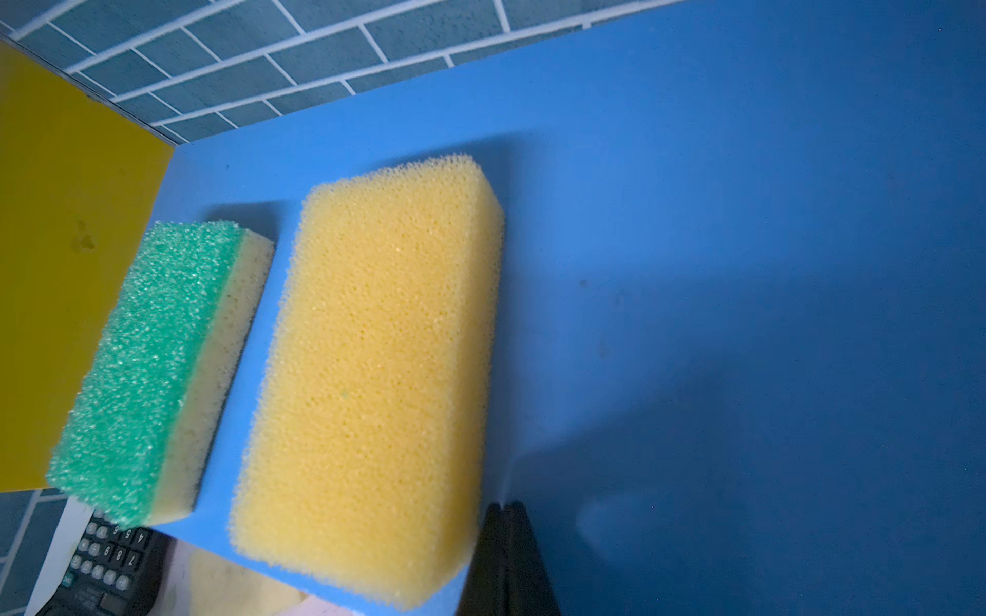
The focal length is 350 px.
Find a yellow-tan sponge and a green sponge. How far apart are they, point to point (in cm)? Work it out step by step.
Yellow-tan sponge: at (357, 503), depth ≈ 8.7 cm
Green sponge: at (131, 450), depth ≈ 13.7 cm
Offset across the image ≈ 11.0 cm
Depth offset = 13.7 - 8.7 = 5.0 cm
Straight-line distance = √(offset across the image² + depth offset²) = √(11.0² + 5.0²) = 12.1 cm
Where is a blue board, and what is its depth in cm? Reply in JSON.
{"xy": [731, 159], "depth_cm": 10.2}
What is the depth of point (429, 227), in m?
0.10
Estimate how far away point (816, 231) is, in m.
0.09
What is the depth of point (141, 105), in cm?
44.4
